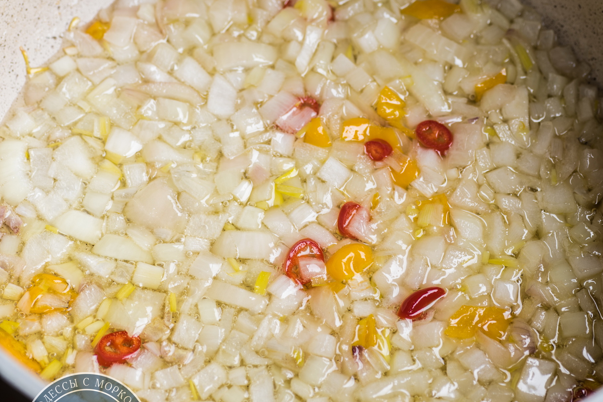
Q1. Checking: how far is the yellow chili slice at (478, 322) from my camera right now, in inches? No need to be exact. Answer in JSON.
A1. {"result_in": 18}

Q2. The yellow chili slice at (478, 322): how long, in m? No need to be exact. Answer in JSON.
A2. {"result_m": 0.02}

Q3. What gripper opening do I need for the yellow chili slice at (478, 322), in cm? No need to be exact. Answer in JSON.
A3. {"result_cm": 1}

